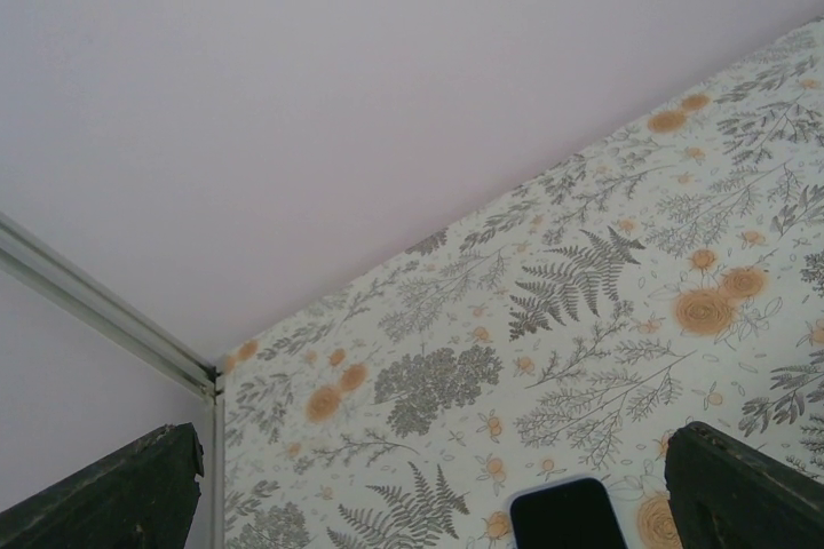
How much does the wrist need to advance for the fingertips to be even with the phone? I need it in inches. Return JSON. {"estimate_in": 6.8}
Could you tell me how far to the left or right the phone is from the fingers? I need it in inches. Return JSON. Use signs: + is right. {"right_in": 3.8}
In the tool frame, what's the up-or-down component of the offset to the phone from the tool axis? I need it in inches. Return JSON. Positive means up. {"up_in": -9.1}
